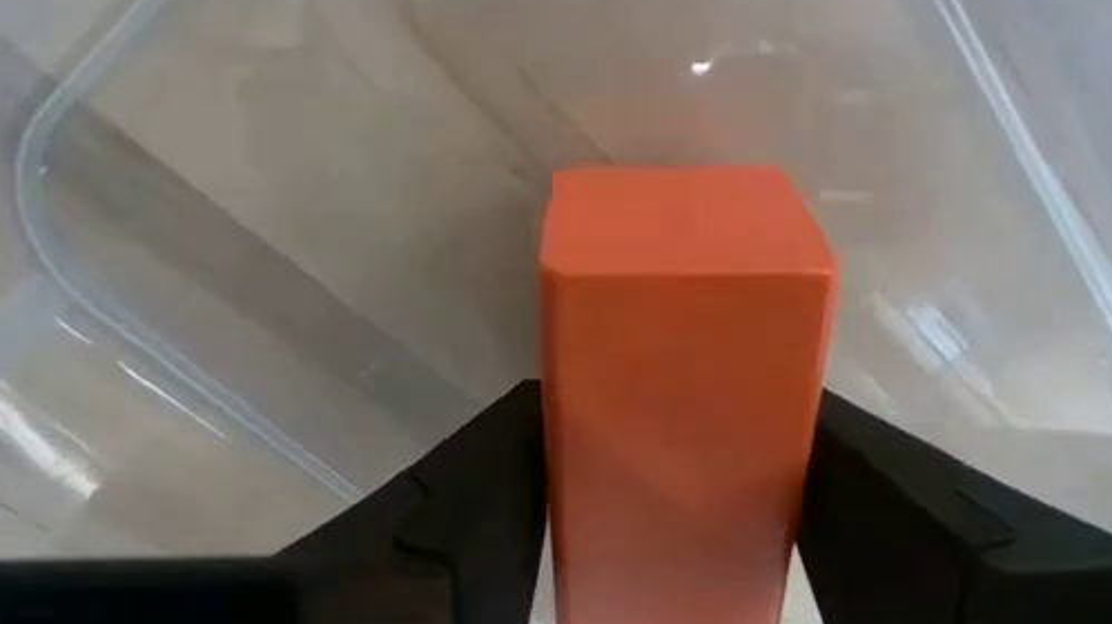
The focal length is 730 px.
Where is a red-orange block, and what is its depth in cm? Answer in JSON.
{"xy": [685, 257], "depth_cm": 7.3}
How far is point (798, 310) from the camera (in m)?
0.07
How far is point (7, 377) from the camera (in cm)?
11.5
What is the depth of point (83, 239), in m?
0.10
